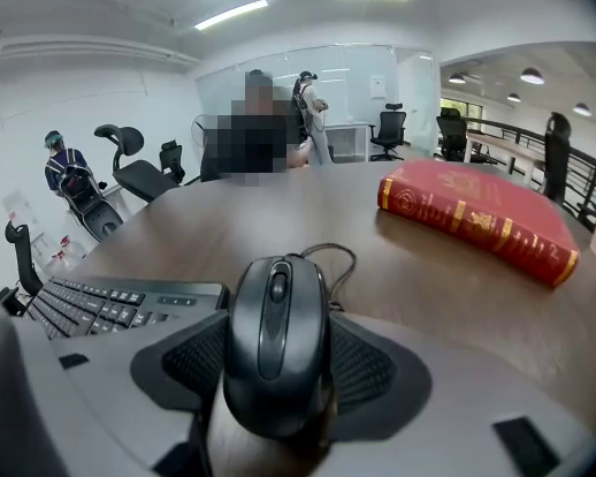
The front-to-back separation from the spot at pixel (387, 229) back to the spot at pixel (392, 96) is 2.40 m.
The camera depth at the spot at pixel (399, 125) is 2.49 m.
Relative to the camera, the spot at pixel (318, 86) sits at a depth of 2.73 m.
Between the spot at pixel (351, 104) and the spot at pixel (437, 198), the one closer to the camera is the spot at pixel (437, 198).
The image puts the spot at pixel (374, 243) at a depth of 0.19 m.
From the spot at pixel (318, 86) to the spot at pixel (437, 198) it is 3.88 m.
